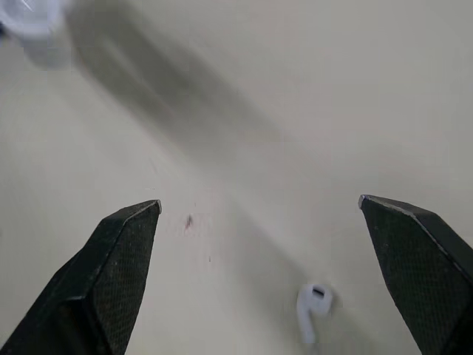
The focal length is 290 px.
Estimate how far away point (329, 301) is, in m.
0.145
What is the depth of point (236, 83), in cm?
20.5
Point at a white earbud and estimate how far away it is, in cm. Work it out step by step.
Pixel: (314, 297)
Endpoints: (302, 337), (319, 285)
Size in pixels = √((319 - 302)² + (337 - 285)²) = 55 px
Real size ≈ 2.7 cm
Distance from the camera = focal length × real size / size in pixels = 290 × 2.7 / 55 = 14.2 cm
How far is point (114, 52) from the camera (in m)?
0.246
